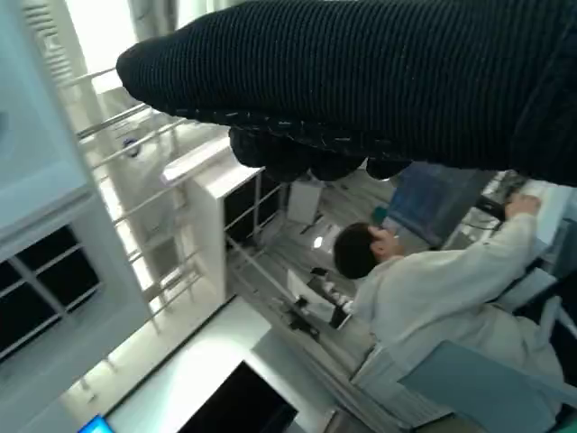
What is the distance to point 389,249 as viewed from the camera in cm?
121.0

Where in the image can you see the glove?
[361,82]
